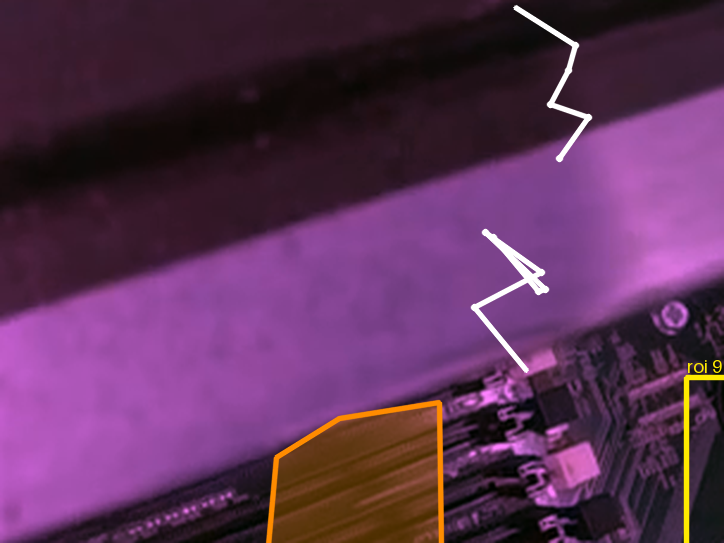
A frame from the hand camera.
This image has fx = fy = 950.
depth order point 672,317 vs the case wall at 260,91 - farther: point 672,317
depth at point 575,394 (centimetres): 19
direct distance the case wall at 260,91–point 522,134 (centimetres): 1
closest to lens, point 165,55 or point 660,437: point 165,55
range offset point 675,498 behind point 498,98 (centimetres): 16
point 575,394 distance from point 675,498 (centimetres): 3
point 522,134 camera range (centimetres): 3
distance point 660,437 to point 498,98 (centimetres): 18
